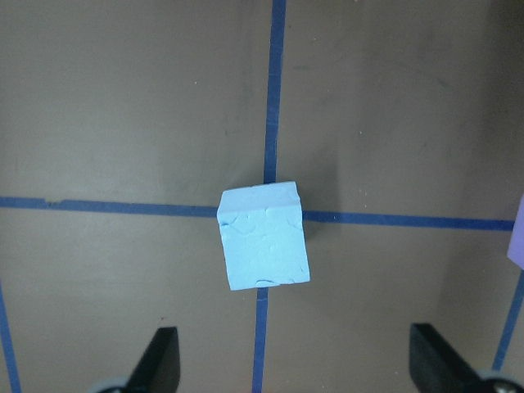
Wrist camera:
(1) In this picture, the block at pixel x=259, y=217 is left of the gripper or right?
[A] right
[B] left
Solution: [B] left
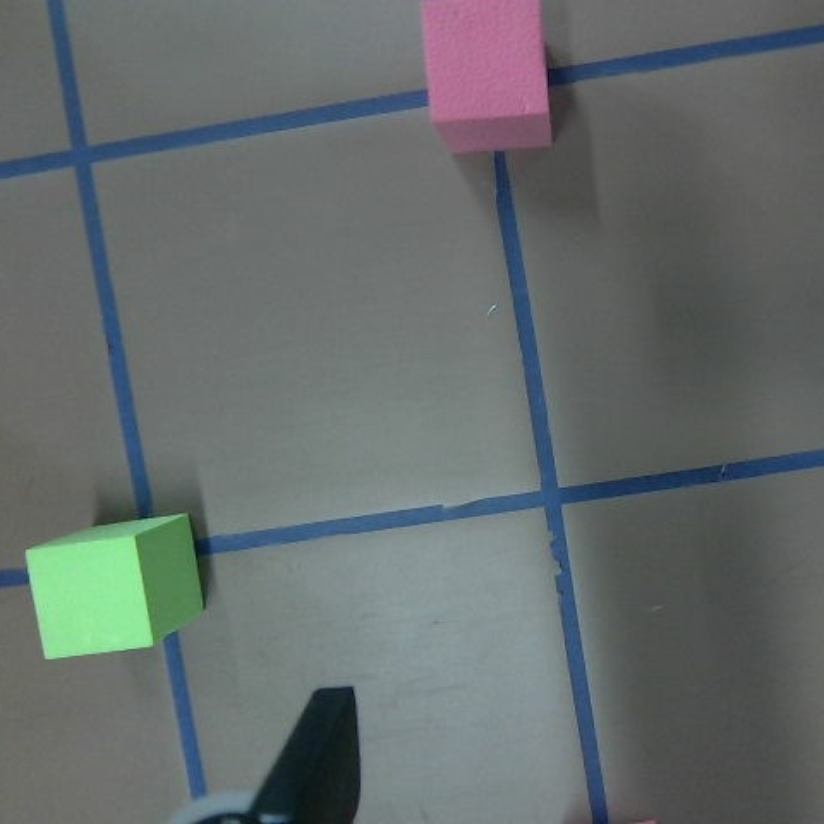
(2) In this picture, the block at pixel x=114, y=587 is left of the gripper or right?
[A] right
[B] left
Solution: [B] left
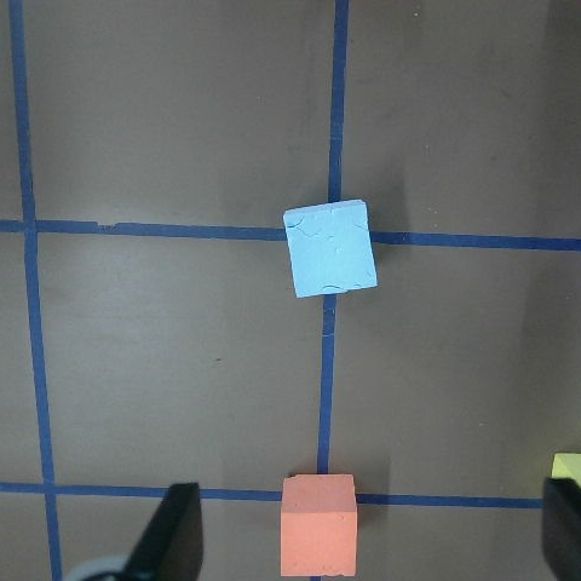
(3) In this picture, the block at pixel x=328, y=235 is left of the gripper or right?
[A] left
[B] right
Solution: [A] left
